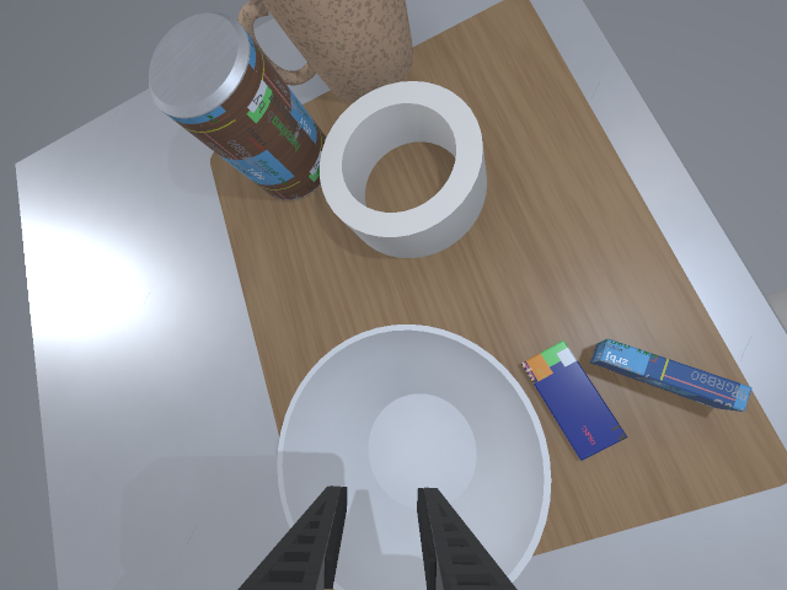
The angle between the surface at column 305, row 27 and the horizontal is 87 deg.
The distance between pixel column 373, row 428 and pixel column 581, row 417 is 0.13m.
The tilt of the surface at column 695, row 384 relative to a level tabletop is 0 deg.
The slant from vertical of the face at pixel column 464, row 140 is 90 deg.
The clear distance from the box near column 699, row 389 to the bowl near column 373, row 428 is 0.05m.
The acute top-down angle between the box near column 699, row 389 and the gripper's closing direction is 21 deg.
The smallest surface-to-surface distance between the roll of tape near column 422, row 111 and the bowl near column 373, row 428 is 0.06m.
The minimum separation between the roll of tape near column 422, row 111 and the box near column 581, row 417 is 0.09m.
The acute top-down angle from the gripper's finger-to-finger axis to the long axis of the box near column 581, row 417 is 60 deg.
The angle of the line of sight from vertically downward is 19 deg.
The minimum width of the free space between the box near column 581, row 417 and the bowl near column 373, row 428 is 0.03m.
